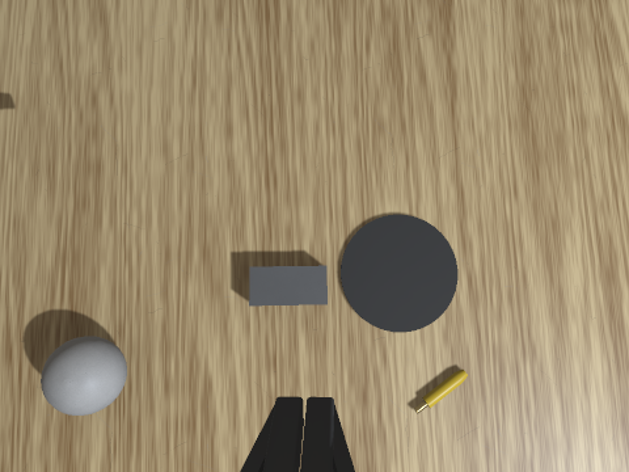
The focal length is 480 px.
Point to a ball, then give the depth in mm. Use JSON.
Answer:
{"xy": [84, 375], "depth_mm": 337}

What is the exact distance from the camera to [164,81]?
0.421 meters

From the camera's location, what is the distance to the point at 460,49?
1.388 ft

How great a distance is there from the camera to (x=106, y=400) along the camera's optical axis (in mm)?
350

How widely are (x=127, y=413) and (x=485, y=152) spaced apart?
36.8 cm

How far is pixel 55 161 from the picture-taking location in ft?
1.353

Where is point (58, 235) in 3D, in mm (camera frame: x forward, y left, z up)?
(405, 212, 1)

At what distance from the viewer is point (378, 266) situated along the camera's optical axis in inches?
15.57

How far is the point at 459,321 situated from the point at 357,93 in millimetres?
216

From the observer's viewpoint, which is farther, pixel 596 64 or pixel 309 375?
pixel 596 64

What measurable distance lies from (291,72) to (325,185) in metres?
0.106

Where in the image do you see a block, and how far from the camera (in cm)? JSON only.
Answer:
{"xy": [287, 285], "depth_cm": 37.4}

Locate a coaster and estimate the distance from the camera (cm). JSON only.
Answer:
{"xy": [399, 273], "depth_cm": 39.5}

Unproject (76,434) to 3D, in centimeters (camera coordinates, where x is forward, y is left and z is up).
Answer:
(38.5, 18.7, -15.7)

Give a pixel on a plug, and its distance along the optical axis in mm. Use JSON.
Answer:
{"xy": [442, 390], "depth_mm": 377}

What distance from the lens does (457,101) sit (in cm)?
41.7

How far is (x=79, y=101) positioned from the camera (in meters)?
0.419

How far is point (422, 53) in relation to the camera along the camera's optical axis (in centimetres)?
42.3

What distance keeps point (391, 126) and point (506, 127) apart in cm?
10.3
